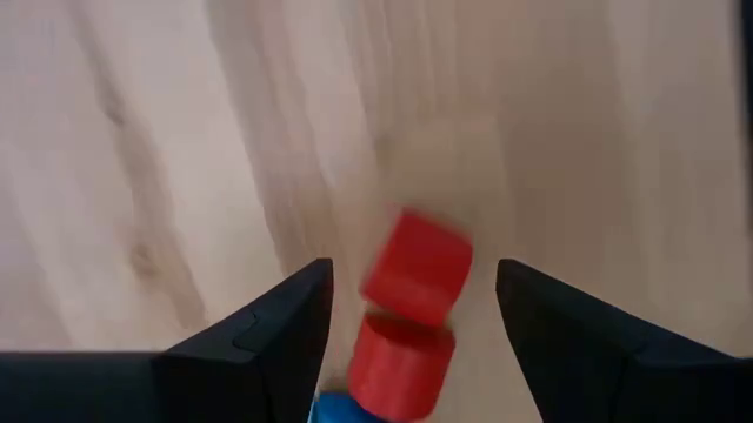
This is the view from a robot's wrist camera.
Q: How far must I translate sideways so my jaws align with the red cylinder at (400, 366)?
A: Left 0.3 centimeters.
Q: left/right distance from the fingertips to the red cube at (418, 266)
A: Right 0.3 centimeters.
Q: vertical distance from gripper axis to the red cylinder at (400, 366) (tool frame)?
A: Down 4.2 centimeters.
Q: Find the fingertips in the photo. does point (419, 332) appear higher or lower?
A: Lower.
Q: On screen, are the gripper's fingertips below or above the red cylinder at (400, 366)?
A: Above.
